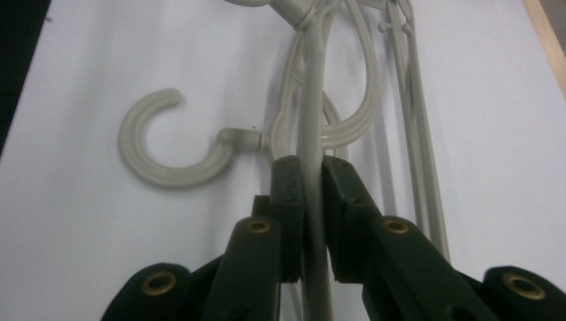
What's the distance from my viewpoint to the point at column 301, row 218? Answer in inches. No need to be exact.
About 3 inches from the camera.
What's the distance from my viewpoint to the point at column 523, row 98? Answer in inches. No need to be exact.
About 12 inches from the camera.
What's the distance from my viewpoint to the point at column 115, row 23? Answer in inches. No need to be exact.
About 8 inches from the camera.
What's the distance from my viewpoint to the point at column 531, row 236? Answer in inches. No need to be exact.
About 10 inches from the camera.
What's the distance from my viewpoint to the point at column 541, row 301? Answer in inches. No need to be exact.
About 2 inches from the camera.
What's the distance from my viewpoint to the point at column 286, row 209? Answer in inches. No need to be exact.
About 3 inches from the camera.
